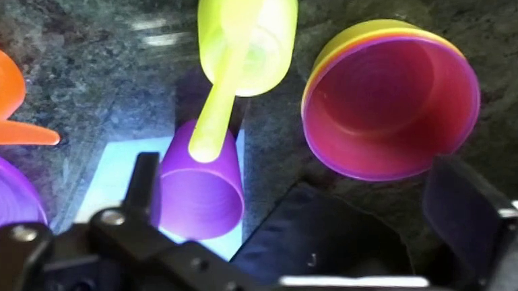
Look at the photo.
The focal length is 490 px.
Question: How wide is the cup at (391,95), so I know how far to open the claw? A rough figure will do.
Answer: 12 cm

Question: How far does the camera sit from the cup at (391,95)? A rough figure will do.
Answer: 39 cm

